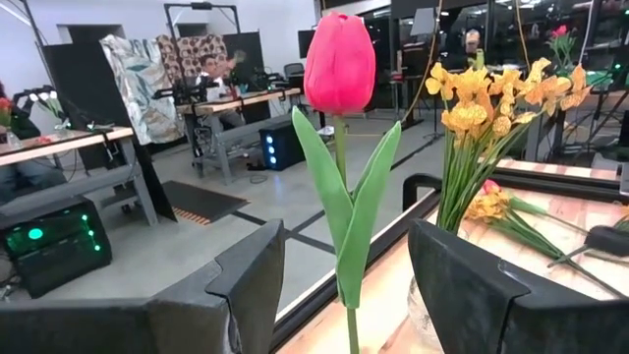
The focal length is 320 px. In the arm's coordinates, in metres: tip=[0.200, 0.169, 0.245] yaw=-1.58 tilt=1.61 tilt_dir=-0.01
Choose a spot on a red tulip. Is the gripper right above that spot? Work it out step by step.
Red tulip: pixel (339, 78)
Spot straight below the gripper: below the picture
Gap right in the picture ~ 0.005 m
Gap up in the picture ~ 0.057 m
Picture right, in the arm's axes = (cos(yaw), sin(yaw)) = (cos(-1.58), sin(-1.58)) = (-0.009, -1.000)
Picture up, in the arm's axes = (-sin(yaw), cos(yaw)) = (1.000, -0.009)
Move = gap right * picture right + gap up * picture up = 0.005 * (-0.009, -1.000) + 0.057 * (1.000, -0.009) = (0.057, -0.006) m
Target = tip + move = (0.200, 0.169) + (0.057, -0.006) = (0.257, 0.163) m
Length of the move = sqrt(0.057**2 + (-0.006)**2) = 0.057 m
Lined up (within 0.02 m)? 0.057 >= 0.02, so no
